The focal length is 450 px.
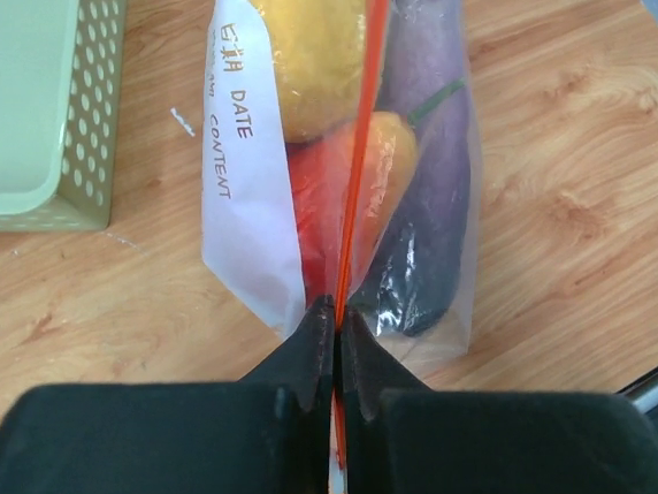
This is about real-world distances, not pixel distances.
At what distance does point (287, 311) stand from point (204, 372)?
0.505 ft

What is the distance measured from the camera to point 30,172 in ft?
0.965

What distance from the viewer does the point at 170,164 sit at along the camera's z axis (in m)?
0.304

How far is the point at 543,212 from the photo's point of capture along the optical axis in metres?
0.313

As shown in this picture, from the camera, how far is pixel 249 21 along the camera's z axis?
12.5cm

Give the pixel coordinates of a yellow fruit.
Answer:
(310, 46)

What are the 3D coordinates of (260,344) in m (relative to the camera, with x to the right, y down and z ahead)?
(-0.042, 0.061, 0.279)

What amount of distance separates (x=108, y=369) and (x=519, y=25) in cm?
38.3

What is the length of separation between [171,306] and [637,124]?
0.362m

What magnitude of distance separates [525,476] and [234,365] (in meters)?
0.262

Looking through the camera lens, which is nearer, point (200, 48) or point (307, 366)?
point (307, 366)

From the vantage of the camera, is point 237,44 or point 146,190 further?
point 146,190

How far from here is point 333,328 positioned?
0.382 ft

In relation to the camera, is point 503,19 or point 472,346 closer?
point 472,346

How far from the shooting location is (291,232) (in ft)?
0.440

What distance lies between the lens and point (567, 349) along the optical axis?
0.290m

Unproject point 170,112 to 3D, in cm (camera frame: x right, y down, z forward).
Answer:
(-10.9, -9.3, 31.3)

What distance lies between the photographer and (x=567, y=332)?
0.961 ft

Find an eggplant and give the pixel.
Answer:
(430, 115)

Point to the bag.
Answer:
(430, 150)
